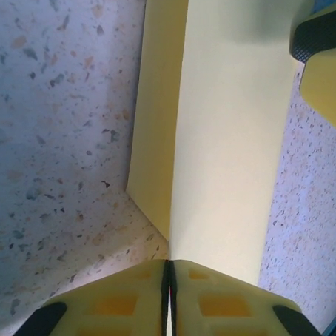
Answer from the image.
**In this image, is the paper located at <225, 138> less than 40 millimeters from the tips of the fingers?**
No.

